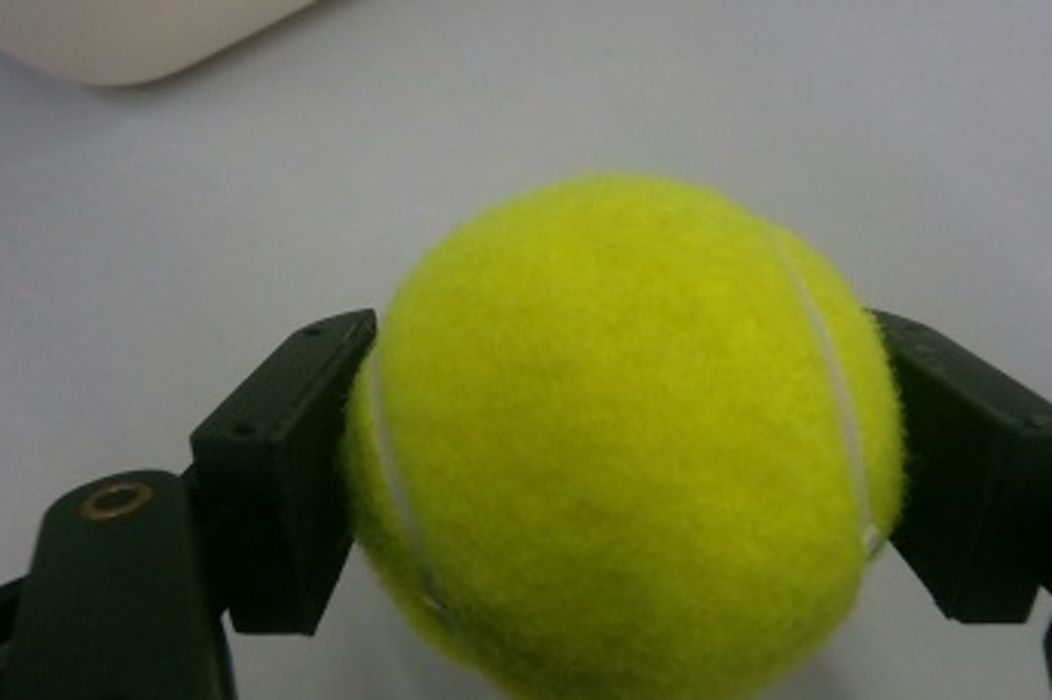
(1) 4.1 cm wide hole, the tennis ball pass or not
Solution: No.
